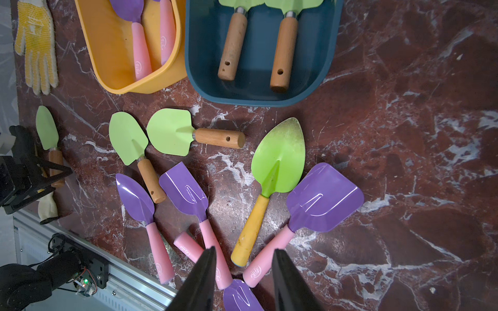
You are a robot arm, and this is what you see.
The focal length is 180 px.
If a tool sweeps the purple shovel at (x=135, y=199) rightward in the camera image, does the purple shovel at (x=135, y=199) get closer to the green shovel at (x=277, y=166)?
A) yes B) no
A)
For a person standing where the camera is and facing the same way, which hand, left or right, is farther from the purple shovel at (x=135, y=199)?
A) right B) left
A)
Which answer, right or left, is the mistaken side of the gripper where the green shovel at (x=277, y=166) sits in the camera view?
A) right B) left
B)
